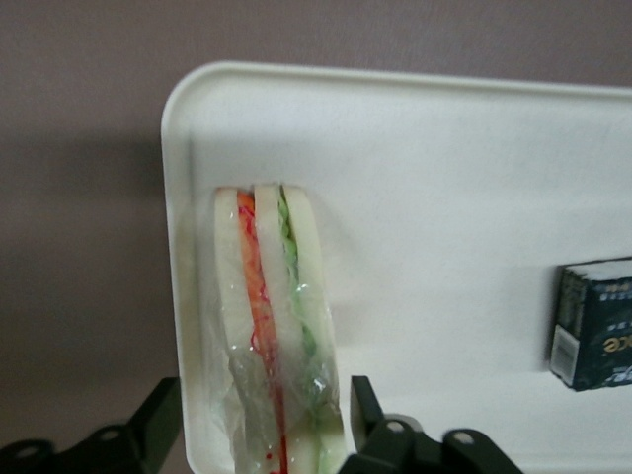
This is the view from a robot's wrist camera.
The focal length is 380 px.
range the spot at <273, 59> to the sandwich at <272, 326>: 13 centimeters
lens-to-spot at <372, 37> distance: 18 centimeters
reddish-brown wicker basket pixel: No reddish-brown wicker basket in this image
